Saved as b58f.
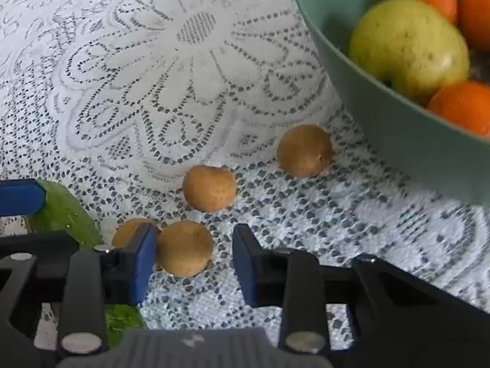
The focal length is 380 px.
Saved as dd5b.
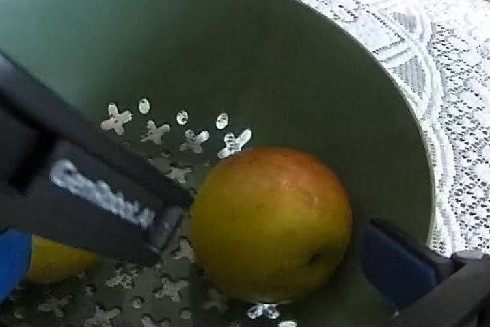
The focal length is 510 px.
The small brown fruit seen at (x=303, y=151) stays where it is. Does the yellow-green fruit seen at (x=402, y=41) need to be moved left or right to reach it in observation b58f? left
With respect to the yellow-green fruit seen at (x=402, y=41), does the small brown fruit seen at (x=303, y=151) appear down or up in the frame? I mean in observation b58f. down
